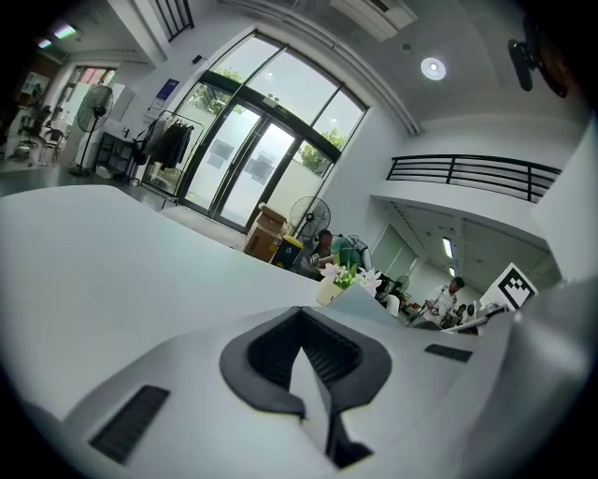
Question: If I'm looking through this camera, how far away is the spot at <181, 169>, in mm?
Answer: 2059 mm.

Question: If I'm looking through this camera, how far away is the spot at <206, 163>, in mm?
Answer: 2232 mm.

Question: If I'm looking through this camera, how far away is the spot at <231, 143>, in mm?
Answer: 2261 mm.

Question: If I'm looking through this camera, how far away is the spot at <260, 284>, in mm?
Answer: 349 mm.

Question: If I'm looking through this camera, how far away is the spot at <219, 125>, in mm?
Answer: 2041 mm.

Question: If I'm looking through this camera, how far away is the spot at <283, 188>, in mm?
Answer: 2883 mm.

